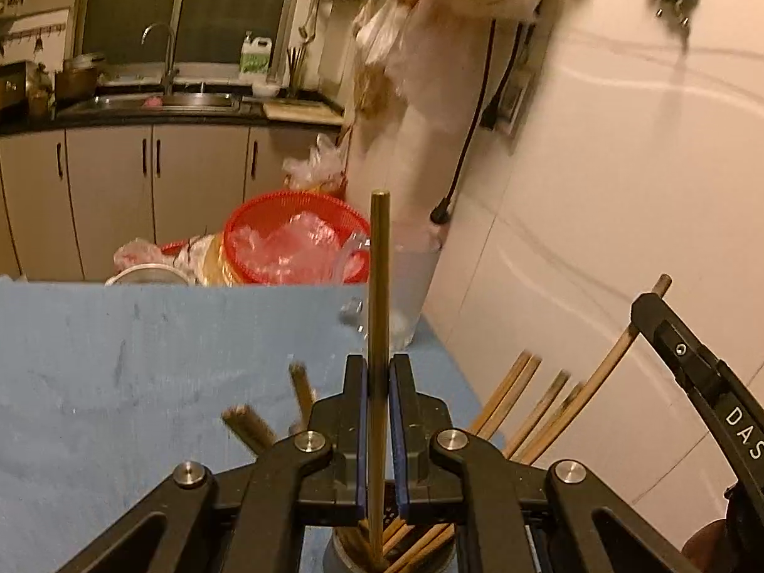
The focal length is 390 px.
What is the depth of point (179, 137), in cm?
120.2
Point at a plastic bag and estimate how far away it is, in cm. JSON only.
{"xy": [320, 171], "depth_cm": 120.8}
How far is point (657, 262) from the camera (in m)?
0.329
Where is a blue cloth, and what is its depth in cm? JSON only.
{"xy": [69, 395], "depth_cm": 30.4}
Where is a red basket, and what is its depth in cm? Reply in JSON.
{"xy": [268, 211], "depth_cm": 88.8}
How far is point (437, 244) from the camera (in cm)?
46.2
